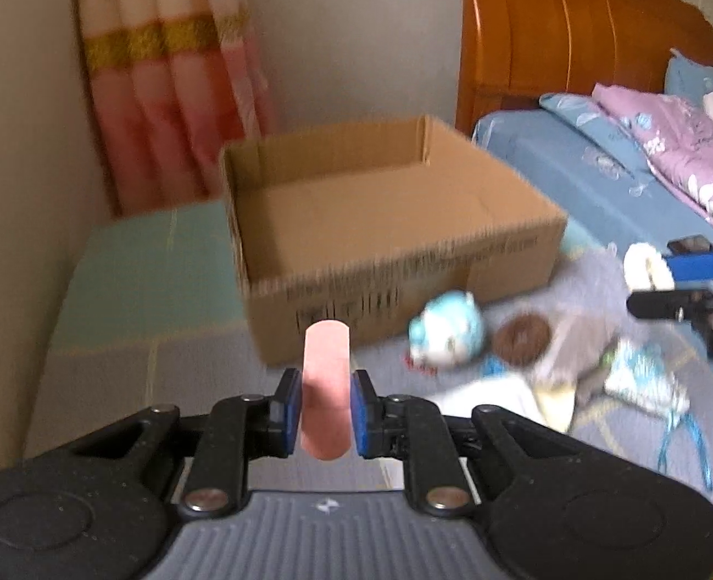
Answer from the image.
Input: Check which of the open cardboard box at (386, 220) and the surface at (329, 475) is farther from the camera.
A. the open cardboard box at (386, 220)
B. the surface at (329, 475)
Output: A
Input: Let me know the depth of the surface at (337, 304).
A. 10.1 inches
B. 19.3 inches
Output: A
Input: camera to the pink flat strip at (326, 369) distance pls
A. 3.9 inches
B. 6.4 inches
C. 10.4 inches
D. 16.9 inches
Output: B
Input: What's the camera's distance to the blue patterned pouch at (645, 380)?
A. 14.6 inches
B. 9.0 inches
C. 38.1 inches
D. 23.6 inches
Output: B
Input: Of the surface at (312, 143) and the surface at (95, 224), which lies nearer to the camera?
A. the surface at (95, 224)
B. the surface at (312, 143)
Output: B
